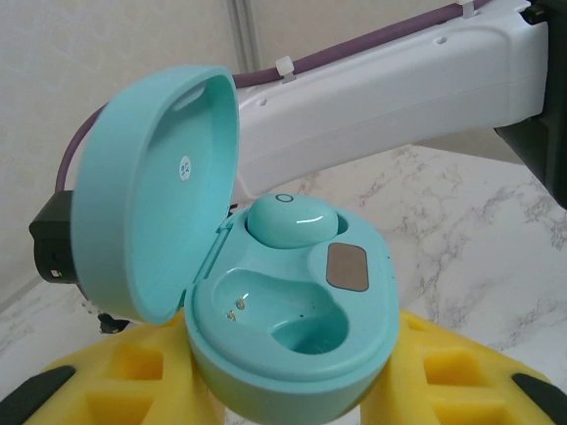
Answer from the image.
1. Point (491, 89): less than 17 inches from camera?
yep
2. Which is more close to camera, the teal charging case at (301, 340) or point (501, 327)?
It looks like the teal charging case at (301, 340) is nearer.
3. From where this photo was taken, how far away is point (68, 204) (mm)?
Looks like 278 millimetres.
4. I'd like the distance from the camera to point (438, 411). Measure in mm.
I'd say 57 millimetres.
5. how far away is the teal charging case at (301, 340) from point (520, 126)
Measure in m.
0.211 metres
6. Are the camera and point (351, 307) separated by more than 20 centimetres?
nope
